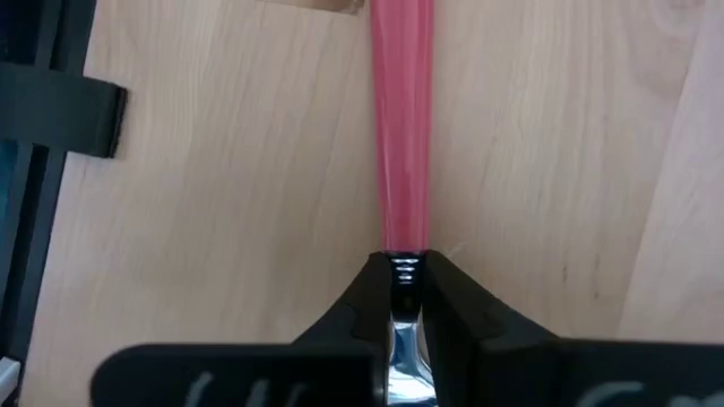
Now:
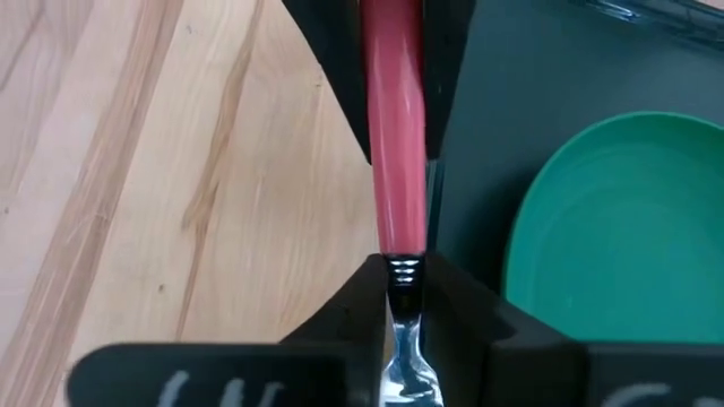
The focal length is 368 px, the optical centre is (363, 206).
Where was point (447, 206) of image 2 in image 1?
out of view
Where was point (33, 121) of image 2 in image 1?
out of view
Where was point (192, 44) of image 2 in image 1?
out of view
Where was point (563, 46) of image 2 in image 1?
out of view
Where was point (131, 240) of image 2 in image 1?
out of view
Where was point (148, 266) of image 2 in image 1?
out of view
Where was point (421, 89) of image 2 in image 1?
moved
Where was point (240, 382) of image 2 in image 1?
on the gripper
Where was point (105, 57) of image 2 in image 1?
out of view
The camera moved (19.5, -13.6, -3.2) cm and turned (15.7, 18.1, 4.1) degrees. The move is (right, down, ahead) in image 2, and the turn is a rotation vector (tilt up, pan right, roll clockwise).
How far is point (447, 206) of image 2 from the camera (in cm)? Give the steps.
Same point in image 1: out of view, so can't triangulate
Depth ≈ 22.2 cm
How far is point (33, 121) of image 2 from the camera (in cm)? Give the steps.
Same point in image 1: out of view, so can't triangulate
Depth ≈ 19.2 cm
